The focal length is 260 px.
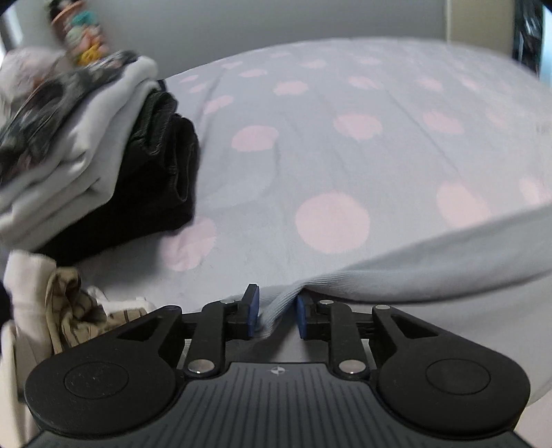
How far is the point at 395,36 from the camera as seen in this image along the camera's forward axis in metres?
1.167

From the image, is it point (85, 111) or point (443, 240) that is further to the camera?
point (443, 240)

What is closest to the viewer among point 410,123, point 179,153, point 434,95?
point 179,153

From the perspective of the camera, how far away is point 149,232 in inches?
10.45

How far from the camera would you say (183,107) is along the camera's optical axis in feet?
1.571

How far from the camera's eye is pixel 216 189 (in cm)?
29.1

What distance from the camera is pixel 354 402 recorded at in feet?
0.154

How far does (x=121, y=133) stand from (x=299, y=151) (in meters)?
0.206

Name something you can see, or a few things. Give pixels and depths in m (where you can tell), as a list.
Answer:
- pale blue garment (431,275)
- dotted bedspread (345,137): 0.312 m

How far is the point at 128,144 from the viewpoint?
0.662 feet

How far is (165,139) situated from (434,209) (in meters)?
0.297

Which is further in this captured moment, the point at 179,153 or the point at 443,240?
the point at 179,153

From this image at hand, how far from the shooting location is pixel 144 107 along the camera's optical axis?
25.0 centimetres

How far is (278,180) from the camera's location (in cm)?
28.2

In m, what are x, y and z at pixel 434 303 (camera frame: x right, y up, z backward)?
(0.118, -0.055, -0.161)

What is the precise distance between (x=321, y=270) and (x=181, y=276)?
5.11 inches

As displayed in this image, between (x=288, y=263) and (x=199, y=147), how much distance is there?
239 mm

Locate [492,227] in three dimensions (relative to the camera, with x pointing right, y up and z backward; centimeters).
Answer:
(22.4, 0.2, -19.7)
